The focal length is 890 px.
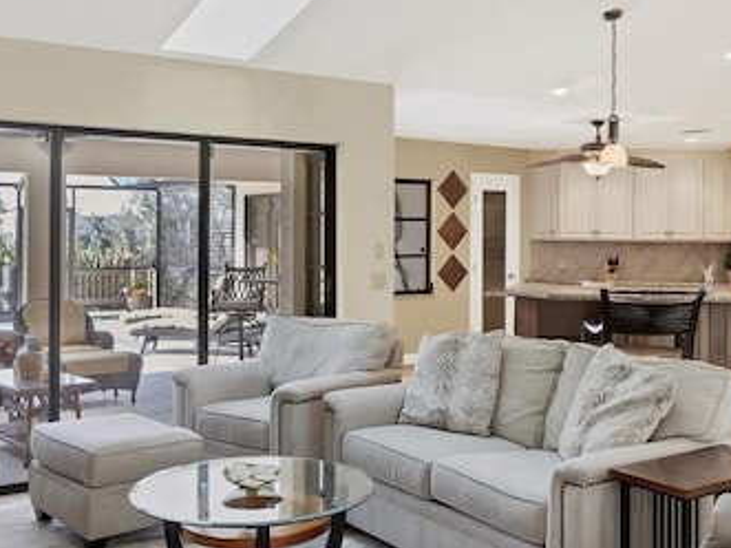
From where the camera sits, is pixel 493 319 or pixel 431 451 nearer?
pixel 431 451

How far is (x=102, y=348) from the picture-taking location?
5212 mm

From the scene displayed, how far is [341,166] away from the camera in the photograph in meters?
5.82

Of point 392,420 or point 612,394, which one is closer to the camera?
point 612,394

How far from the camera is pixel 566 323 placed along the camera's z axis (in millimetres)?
6153

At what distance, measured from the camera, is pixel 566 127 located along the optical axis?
26.1 feet

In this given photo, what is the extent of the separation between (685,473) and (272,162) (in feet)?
11.9

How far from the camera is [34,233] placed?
4.94 metres

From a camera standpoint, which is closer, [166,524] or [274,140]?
[166,524]

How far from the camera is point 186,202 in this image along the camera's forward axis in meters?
5.44

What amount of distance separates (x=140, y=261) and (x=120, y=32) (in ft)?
4.41

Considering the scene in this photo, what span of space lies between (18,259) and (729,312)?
417 cm

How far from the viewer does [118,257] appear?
5.23m

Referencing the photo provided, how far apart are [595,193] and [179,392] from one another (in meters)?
5.79

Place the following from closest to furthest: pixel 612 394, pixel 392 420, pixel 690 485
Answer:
pixel 690 485 < pixel 612 394 < pixel 392 420

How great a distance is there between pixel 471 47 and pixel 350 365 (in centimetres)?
220

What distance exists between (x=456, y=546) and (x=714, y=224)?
6.69 meters

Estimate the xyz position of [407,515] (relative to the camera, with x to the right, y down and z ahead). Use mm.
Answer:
(170, 962, 3626)

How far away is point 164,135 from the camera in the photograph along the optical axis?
525 cm

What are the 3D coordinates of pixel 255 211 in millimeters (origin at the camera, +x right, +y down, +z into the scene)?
(-699, -404, 5703)

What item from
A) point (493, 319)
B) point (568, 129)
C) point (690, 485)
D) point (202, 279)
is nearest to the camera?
point (690, 485)

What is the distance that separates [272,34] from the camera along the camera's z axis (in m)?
4.98

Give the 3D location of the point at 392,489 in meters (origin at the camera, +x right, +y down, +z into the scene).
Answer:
(0.11, 0.88, 3.70)
